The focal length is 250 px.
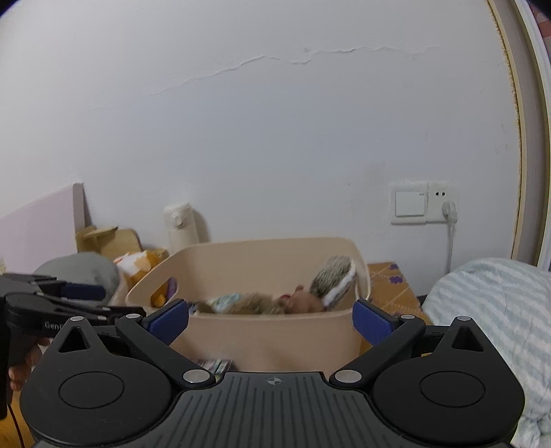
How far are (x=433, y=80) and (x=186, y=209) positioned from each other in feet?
1.960

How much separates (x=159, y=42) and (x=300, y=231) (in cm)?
56.5

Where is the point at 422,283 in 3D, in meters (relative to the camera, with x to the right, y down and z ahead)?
(0.360, 0.101, 0.544)

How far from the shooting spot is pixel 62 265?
0.341 meters

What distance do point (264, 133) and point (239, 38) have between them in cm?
22.6

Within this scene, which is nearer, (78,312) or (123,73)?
(78,312)

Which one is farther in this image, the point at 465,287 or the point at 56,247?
the point at 56,247

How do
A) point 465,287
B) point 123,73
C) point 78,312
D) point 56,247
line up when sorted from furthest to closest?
point 56,247 > point 123,73 > point 465,287 > point 78,312

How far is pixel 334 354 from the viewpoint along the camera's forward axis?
9.46 inches

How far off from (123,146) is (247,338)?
0.558 meters

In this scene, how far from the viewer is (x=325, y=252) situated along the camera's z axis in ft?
1.319

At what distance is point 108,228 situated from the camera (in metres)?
0.558

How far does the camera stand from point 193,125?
1.618 ft

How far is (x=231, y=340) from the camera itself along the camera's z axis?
9.68 inches

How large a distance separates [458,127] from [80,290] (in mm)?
704

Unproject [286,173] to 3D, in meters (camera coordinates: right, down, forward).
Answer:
(0.025, -0.138, 0.506)

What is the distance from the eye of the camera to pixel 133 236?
0.537m

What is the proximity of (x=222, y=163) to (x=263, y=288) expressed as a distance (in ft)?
0.888

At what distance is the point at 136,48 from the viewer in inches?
16.92

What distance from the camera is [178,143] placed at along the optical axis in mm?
511

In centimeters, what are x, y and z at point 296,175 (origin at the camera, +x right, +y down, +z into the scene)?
(4.5, -13.3, 50.6)

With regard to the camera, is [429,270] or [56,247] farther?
[56,247]

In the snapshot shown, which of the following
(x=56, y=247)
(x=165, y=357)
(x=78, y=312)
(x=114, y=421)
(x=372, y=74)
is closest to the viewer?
(x=114, y=421)
